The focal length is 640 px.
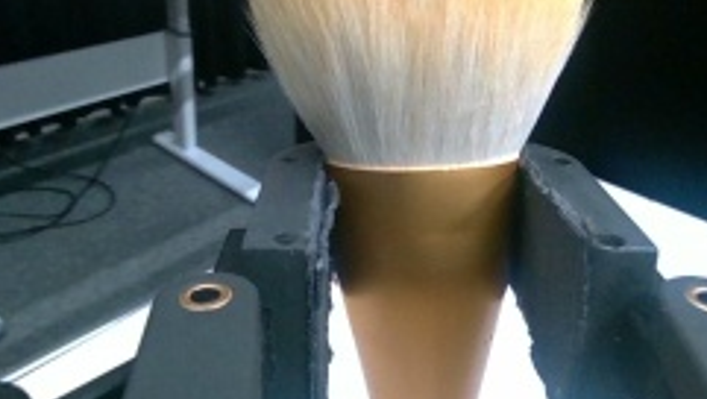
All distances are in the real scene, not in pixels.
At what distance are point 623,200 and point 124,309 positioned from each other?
3.781 feet

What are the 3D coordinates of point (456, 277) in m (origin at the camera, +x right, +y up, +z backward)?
(0.015, -0.012, -0.096)

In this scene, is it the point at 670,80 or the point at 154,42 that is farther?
the point at 154,42

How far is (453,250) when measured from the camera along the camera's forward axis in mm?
94

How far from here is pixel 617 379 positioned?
0.253 feet

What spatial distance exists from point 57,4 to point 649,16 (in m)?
1.474

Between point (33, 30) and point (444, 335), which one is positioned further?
point (33, 30)

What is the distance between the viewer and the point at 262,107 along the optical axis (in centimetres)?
230.2

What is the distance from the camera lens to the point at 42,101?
1624mm

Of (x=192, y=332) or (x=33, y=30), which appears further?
(x=33, y=30)

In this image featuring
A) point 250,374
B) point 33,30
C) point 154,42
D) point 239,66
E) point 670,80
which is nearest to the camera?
point 250,374

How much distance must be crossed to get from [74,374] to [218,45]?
205.5 centimetres

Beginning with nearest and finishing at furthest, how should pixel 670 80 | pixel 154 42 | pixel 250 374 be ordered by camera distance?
pixel 250 374
pixel 670 80
pixel 154 42

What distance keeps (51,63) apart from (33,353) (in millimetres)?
726

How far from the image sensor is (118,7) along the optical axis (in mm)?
1726

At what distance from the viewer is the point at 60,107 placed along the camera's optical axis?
5.458 feet

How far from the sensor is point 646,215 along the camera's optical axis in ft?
1.844

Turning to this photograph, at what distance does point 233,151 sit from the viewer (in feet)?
6.661

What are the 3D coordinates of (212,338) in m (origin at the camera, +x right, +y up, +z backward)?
(-0.014, -0.014, -0.063)

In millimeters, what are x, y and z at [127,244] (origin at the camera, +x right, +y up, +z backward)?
(-562, -112, -1606)

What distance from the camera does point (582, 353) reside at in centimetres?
7.6

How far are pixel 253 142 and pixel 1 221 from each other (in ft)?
2.509
